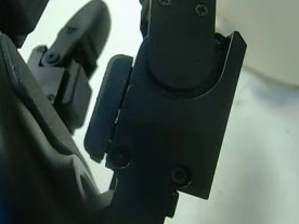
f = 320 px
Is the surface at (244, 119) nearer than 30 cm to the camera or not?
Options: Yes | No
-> Yes
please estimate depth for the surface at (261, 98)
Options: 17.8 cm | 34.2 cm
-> 17.8 cm
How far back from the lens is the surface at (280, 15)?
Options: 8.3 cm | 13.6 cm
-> 13.6 cm
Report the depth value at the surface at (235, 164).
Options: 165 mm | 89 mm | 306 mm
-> 165 mm
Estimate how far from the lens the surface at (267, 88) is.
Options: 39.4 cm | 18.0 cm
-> 18.0 cm
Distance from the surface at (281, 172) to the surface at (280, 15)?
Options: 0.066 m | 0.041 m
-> 0.066 m
